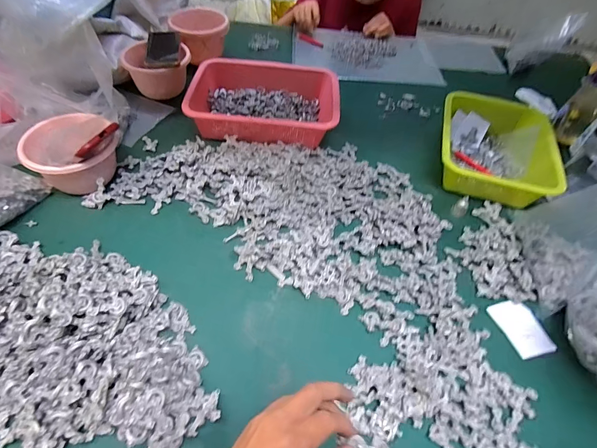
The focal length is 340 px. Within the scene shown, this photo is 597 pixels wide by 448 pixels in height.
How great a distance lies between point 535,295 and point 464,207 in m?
0.171

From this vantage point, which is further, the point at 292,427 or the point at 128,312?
the point at 128,312

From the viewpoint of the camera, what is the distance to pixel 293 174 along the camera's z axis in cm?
60.7

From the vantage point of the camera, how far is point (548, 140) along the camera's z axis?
69.1 centimetres

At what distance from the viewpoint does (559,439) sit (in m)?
0.414

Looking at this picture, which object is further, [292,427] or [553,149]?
[553,149]

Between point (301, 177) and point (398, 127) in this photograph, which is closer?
point (301, 177)

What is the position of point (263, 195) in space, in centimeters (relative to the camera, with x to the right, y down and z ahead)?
(-6.1, -4.8, 56.5)

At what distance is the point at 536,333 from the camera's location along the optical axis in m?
0.503

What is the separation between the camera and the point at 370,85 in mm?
901

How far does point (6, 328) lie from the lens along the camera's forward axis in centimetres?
35.7

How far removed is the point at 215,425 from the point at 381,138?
0.648 meters

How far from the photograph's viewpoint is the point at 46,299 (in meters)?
0.375

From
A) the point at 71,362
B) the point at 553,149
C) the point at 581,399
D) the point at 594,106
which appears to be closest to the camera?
the point at 71,362

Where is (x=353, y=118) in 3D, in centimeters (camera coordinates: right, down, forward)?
(12.6, -24.9, 82.5)

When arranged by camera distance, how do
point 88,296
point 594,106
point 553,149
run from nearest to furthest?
point 88,296
point 553,149
point 594,106

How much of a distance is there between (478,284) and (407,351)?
0.562 feet

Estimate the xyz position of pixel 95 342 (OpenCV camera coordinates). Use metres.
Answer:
(-0.234, 0.137, 0.371)

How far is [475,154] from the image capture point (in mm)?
754

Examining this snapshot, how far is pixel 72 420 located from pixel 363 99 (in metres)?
0.840

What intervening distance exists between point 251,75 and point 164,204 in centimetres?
40.2

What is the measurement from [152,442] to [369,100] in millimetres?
813

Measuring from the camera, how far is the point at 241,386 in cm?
40.6
